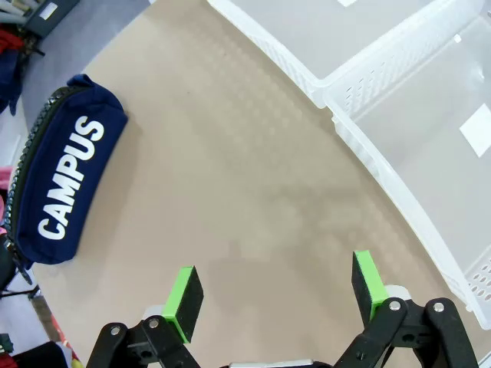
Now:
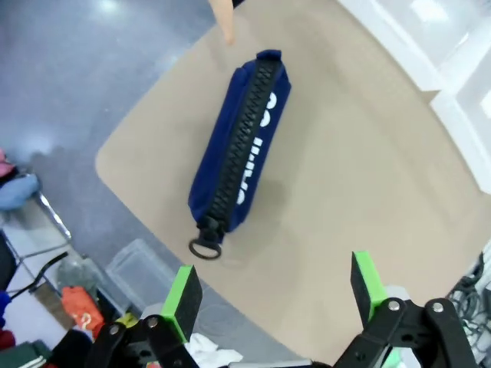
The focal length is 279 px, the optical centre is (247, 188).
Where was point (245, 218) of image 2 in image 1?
[70, 256]
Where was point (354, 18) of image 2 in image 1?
[226, 23]
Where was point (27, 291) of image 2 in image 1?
[26, 296]
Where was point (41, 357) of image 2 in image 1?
[0, 347]
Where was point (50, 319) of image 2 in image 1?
[40, 327]
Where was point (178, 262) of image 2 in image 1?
hidden
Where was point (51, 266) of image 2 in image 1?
hidden
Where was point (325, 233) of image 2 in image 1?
[144, 302]
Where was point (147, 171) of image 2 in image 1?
hidden
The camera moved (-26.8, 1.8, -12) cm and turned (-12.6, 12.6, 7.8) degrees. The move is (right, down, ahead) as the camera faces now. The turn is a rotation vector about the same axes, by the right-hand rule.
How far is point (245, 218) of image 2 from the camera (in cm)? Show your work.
Same point in image 1: (70, 256)
Lens distortion: too large to triangulate
Depth by eye ≈ 37.0 cm
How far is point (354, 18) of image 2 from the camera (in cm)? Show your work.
Same point in image 1: (226, 23)
Lens distortion: too large to triangulate
Depth by eye ≈ 33.8 cm
